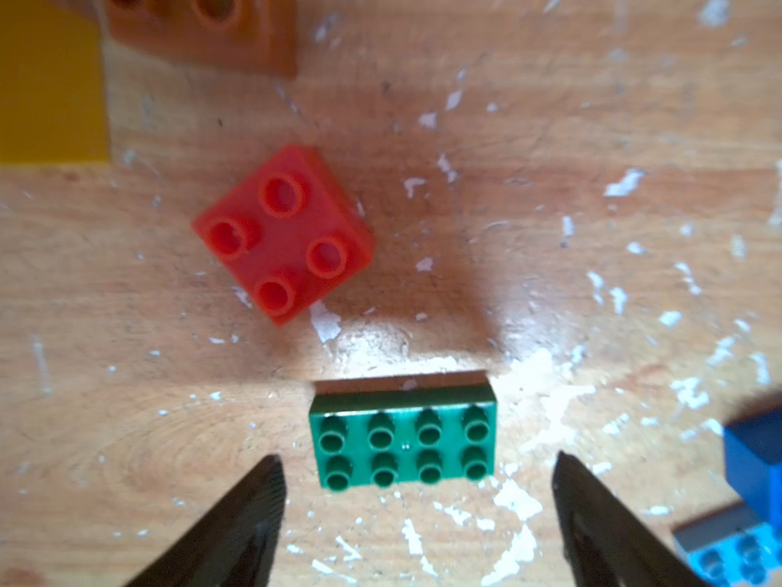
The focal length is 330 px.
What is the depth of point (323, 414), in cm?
10.9
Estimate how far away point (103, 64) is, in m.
0.083
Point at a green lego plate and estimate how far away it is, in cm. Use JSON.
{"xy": [421, 435], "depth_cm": 11.1}
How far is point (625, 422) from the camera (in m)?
0.130
